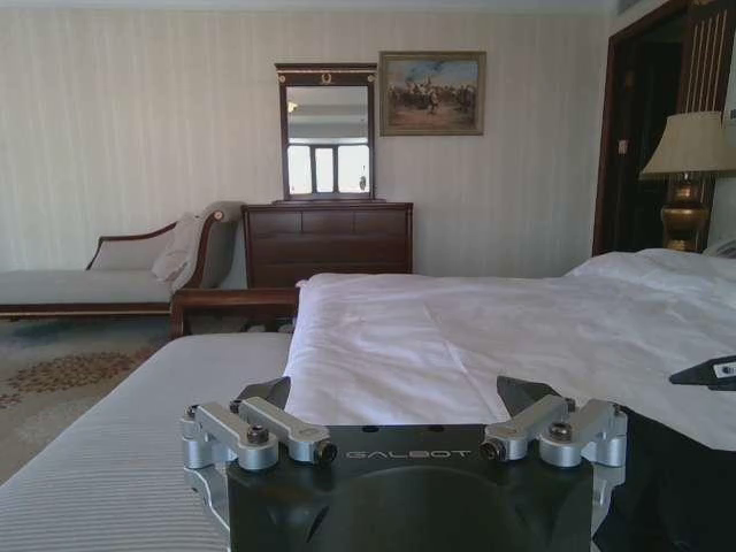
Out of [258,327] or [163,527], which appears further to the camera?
[258,327]

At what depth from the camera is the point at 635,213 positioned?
3.48 meters

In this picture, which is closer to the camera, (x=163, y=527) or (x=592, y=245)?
(x=163, y=527)

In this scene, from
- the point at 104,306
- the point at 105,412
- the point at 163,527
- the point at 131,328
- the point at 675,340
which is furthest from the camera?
the point at 131,328

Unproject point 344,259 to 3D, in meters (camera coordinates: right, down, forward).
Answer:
(-0.183, -0.160, 3.141)

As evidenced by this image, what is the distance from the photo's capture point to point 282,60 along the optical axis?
3.36 m

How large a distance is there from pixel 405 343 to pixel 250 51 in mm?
3183

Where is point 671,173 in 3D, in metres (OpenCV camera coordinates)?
(1.541, -0.563, 2.312)

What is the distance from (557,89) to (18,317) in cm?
431.7

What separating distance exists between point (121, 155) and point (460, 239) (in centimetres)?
269.9

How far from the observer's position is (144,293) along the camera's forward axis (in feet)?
9.47

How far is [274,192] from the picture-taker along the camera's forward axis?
11.549 ft

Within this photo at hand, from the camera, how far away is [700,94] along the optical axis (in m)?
2.53

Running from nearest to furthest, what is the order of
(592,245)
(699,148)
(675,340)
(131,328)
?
(675,340), (699,148), (131,328), (592,245)

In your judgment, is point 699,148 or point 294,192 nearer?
point 699,148

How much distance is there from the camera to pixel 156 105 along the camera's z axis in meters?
3.36

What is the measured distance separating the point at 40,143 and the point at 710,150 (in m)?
4.30

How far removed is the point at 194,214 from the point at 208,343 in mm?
2273

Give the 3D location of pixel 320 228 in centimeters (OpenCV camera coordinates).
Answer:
(-34.6, -37.0, 310.0)

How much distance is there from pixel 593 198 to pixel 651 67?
39.16 inches

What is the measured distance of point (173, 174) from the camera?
3.46 m

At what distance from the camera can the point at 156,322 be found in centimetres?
335.7

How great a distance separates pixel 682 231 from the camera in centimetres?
239.7
